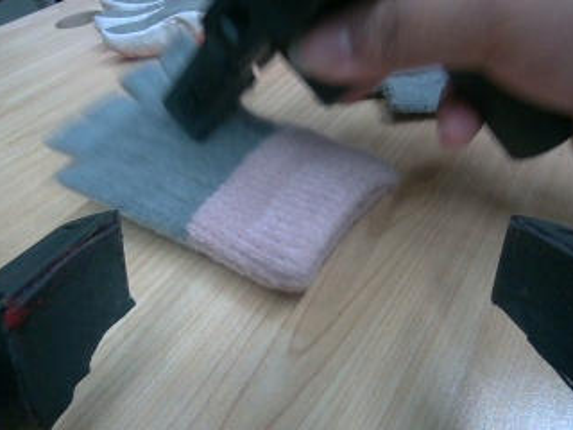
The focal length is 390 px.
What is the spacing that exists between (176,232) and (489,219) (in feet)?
0.42

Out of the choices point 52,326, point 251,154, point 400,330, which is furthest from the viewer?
point 251,154

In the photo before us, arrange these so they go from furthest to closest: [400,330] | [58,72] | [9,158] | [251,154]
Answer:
[58,72], [9,158], [251,154], [400,330]

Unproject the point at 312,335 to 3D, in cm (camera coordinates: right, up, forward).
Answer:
(0.9, -4.1, 13.0)

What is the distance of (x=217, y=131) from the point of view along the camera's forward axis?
18.1cm

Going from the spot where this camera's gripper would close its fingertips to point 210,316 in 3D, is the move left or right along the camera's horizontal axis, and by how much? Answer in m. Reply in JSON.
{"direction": "left", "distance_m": 0.034}

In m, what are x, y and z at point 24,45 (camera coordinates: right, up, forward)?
(-0.250, 0.161, 0.356)

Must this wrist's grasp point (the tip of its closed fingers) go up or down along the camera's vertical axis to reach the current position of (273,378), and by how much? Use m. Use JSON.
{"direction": "down", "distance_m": 0.045}

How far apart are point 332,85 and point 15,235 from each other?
15.8cm

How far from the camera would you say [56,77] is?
0.30 metres

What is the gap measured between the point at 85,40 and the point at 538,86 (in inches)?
14.62

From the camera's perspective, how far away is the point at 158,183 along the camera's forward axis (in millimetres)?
167

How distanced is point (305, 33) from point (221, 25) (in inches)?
0.99

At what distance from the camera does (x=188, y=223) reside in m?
0.15

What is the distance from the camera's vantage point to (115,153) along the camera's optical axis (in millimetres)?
180

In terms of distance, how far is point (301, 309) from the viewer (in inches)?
5.41

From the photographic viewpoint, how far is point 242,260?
0.470 ft

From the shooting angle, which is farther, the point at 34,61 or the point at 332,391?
the point at 34,61

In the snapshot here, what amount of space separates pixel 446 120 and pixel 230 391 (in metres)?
0.12

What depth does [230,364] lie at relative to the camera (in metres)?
0.12

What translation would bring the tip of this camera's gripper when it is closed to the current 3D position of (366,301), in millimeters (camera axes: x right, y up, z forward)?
(22, -24, 25)

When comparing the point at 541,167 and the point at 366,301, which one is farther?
the point at 541,167

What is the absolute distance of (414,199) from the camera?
17.1cm

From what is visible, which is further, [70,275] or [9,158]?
[9,158]

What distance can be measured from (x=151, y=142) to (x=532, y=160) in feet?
0.59

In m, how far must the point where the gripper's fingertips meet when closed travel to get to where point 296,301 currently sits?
0.04

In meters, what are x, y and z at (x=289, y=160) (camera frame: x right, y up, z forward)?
(0.001, 0.024, 0.171)
